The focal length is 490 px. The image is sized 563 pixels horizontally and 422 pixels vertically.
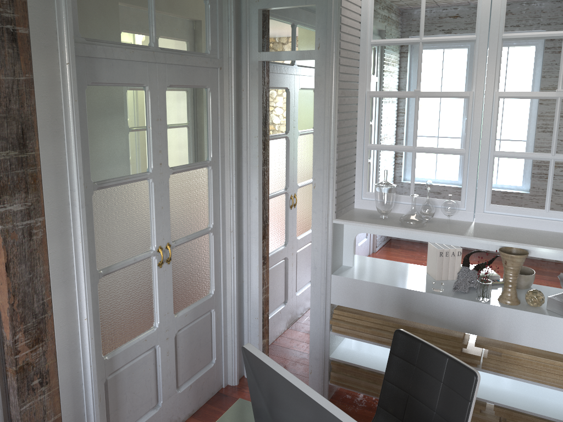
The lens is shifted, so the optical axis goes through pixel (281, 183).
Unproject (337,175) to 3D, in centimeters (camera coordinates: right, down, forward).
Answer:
(33, -5, 288)

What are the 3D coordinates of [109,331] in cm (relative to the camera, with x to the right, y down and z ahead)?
(-83, 71, 233)

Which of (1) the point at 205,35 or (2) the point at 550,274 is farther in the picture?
(2) the point at 550,274

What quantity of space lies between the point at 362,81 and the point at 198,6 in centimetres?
107

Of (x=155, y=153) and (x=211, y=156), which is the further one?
(x=211, y=156)

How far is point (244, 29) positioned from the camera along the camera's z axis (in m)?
2.95

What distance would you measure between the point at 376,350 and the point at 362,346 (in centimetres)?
10

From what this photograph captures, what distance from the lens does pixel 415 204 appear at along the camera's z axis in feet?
9.00

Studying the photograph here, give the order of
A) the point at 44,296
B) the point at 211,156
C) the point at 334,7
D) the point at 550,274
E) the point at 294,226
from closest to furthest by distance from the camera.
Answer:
the point at 44,296 < the point at 334,7 < the point at 211,156 < the point at 294,226 < the point at 550,274

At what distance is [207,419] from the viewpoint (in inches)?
116

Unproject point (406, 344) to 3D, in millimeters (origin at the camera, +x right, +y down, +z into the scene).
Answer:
(538, 691, 2095)

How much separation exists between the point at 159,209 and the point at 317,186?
3.07 feet

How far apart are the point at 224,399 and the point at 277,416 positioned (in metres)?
2.02

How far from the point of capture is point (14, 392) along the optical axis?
73.7 inches

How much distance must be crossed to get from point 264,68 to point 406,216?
1.29 metres

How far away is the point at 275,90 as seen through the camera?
3564 millimetres

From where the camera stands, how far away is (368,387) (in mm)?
2965

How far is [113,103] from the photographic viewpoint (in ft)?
7.31

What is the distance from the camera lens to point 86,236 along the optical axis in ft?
6.74

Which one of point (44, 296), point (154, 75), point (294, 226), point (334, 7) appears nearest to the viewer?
point (44, 296)

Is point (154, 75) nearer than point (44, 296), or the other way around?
point (44, 296)

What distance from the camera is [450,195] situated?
110 inches

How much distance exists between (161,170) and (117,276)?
1.88ft
